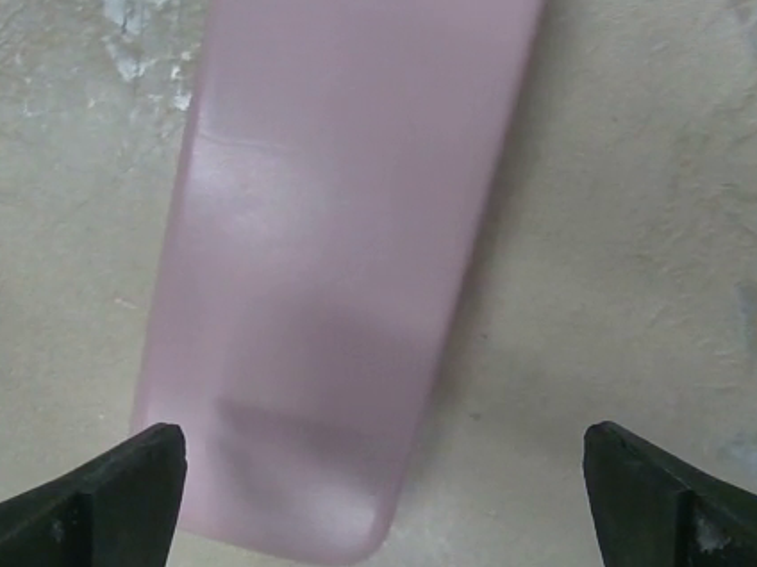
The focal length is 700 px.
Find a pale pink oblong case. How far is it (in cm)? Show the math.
Position in the image: (366, 49)
Opposite edges: (176, 187), (470, 253)
Span in pixels = sqrt((470 - 176)^2 + (253 - 187)^2) = 301 px
True span ≈ 6.8 cm
Distance = focal length * true span / span in pixels = 700 * 6.8 / 301 = 15.8 cm
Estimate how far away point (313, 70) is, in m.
0.150
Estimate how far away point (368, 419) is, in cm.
16.7
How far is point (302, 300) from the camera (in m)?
0.161
